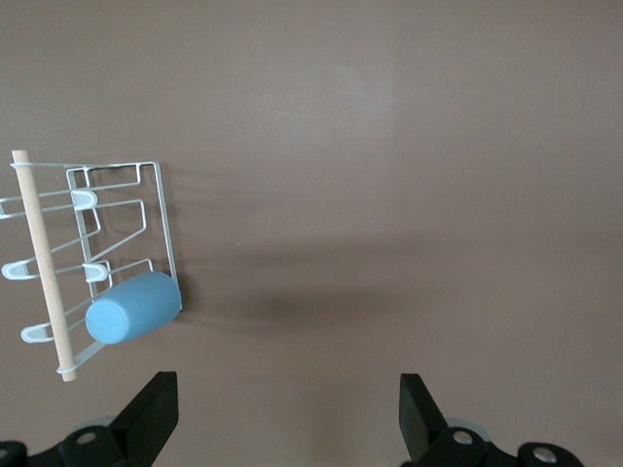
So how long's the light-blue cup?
The longest measurement of the light-blue cup is around 12.4 cm.
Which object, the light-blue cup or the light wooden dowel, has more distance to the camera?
Looking at the light-blue cup and the light wooden dowel, the one further back is the light-blue cup.
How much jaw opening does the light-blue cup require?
The light-blue cup is approximately 6.8 cm in width.
